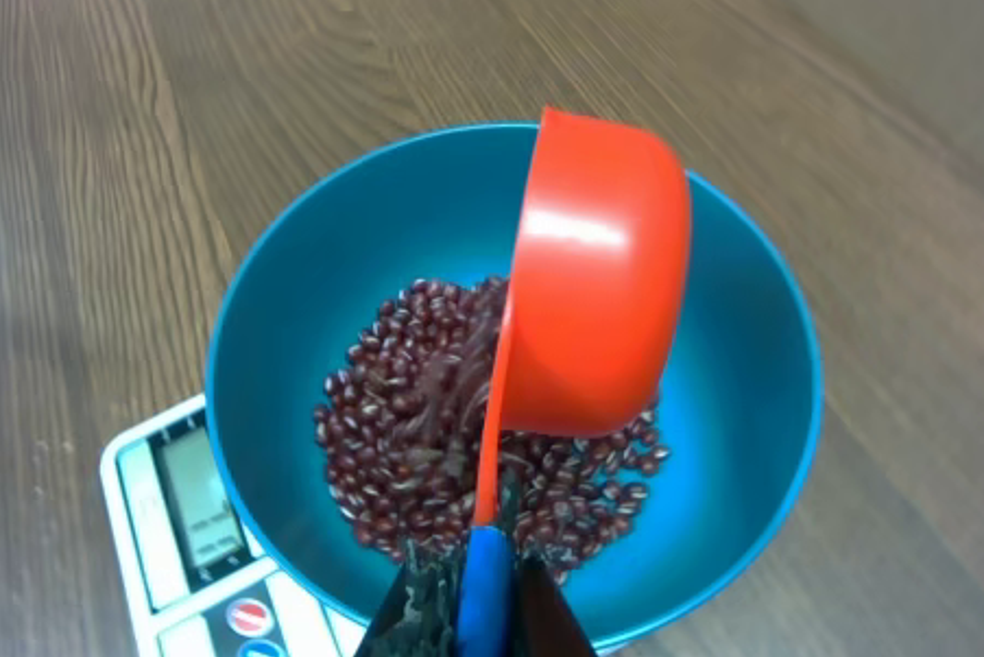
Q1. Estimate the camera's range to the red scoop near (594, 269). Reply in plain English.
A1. The red scoop near (594, 269) is at a depth of 117 mm.

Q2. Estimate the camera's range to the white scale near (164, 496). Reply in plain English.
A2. The white scale near (164, 496) is at a depth of 262 mm.

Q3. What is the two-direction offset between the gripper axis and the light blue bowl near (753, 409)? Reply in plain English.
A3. The sideways and vertical offset from the gripper's axis to the light blue bowl near (753, 409) is 77 mm right and 39 mm down.

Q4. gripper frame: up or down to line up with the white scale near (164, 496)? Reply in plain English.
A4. In gripper coordinates, pointing straight at the white scale near (164, 496) requires the gripper to move down.

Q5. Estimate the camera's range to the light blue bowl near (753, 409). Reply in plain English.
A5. The light blue bowl near (753, 409) is at a depth of 214 mm.

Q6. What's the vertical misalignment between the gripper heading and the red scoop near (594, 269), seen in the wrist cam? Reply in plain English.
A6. Seen from the wrist camera, the red scoop near (594, 269) sits off the gripper axis vertically, at 32 mm up.

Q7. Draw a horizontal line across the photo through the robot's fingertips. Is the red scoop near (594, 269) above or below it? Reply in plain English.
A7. In the photo, the red scoop near (594, 269) is above the robot's fingertips.

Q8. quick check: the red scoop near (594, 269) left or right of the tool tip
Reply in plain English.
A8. From the hand's current position, the red scoop near (594, 269) is to the right.

